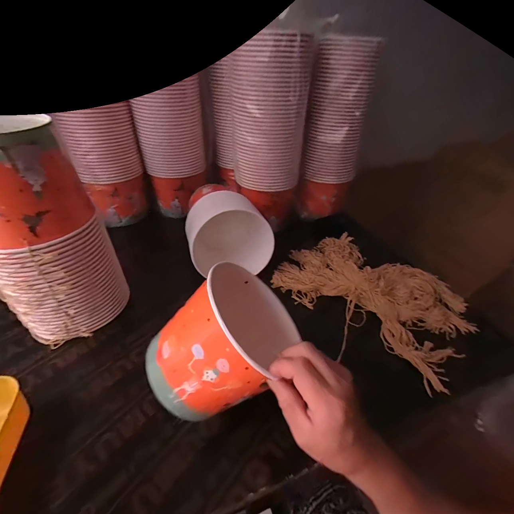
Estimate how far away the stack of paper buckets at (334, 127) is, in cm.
68.1
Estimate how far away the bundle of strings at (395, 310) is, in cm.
54.0
